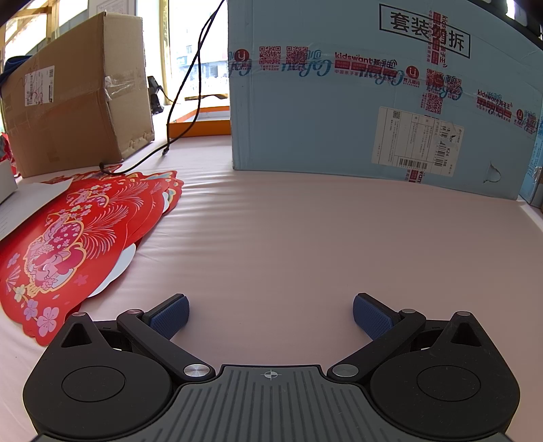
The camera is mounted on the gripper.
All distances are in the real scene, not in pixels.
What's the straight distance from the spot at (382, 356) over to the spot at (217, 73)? 273.5 cm
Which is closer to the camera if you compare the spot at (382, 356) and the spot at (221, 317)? The spot at (382, 356)
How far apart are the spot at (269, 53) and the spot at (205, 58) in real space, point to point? 250.7 cm
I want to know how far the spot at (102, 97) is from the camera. 29.7 cm
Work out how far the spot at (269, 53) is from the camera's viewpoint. 22.6 cm
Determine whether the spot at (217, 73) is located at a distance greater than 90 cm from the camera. Yes
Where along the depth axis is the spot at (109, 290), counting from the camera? 15.7 cm
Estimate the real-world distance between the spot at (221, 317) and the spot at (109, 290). 9.1 cm
